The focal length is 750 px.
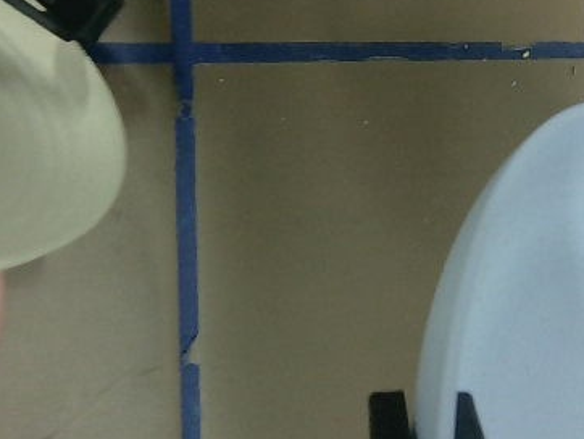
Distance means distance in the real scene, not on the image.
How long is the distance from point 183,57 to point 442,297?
0.217 metres

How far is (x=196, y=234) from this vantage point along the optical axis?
36.0 centimetres

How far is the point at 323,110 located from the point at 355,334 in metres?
0.117

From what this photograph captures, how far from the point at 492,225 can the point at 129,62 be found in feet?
0.699

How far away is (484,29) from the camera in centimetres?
36.8

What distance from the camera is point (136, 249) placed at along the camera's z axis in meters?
0.355

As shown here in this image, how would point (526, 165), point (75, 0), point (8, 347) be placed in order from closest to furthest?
point (526, 165) → point (75, 0) → point (8, 347)

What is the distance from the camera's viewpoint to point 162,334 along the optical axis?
0.367 m

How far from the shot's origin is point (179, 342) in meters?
0.370

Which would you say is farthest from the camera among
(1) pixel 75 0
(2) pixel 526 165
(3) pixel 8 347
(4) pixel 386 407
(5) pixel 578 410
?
(3) pixel 8 347

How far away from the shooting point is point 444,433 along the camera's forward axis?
13.0cm

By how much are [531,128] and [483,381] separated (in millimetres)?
226

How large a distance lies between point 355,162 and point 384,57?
5.4 cm

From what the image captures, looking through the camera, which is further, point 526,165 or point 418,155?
point 418,155

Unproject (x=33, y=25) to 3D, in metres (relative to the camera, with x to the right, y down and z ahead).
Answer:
(-0.105, -0.080, 0.312)

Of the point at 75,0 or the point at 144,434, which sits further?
the point at 144,434

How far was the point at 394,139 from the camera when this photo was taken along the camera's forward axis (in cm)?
37.0

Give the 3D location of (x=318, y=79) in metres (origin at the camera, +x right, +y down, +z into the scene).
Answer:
(0.013, -0.067, 0.356)

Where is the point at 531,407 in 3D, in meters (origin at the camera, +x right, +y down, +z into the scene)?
(0.066, 0.052, 0.203)

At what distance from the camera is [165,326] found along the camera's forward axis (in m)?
0.366

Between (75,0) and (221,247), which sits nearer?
(75,0)

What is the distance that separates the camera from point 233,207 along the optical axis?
1.184 ft

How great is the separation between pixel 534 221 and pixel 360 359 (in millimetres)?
208
